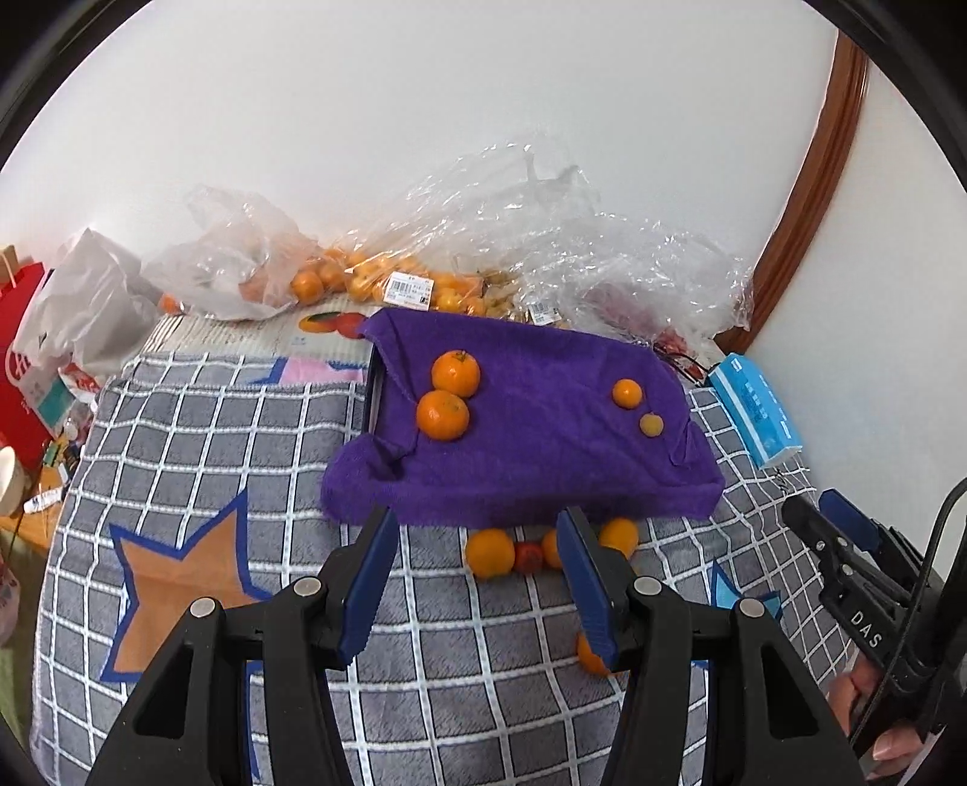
Query: Would the round orange at (488,552) make it through a 0.06 meters-wide passage? Return a boolean.
Result: True
Query: Compared to 0.029 meters, is the small orange at (441,413) wider? Return a boolean.
Result: True
Query: depth check: the purple towel vs the round orange at (488,552), which is farther
Result: The purple towel
Query: The purple towel at (545,443) and the small orange at (441,413): distance in m?
Result: 0.100 meters
Query: what is distance between the small red fruit at (529,555) and the round orange at (488,552)
Give it in m.
Result: 0.030 meters
